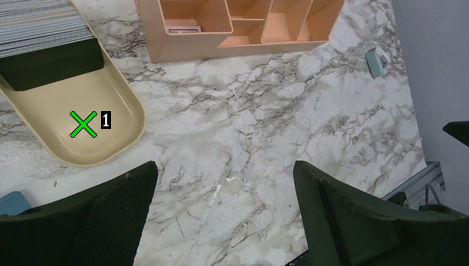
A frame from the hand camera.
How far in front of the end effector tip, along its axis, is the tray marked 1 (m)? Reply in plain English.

Counting only the direction the gripper points, the tray marked 1 is ahead of the jaw tips by 0.108 m.

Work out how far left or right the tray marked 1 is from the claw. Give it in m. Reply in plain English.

With respect to the gripper tips, the lateral displacement of the tray marked 1 is 0.170 m to the left.

